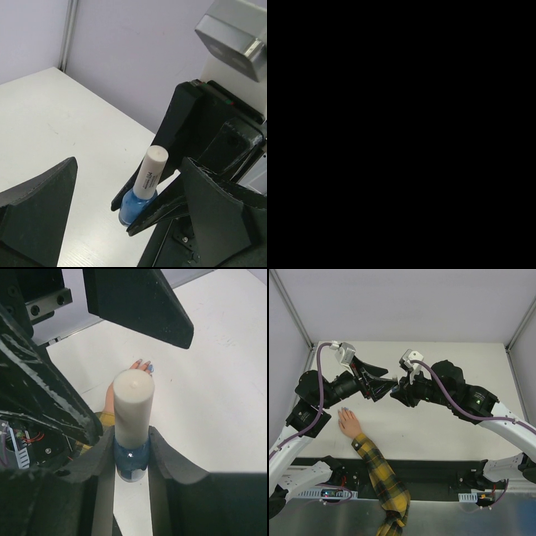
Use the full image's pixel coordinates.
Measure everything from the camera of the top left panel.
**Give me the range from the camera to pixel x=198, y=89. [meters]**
roughly 0.163 m

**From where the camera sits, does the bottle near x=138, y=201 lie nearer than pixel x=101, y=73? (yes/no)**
yes

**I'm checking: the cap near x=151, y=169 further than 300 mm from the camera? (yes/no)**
no

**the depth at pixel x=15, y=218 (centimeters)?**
roughly 7.1 cm

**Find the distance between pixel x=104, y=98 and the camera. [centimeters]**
roughly 97.8 cm

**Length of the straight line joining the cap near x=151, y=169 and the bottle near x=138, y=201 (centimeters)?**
roughly 3.5 cm

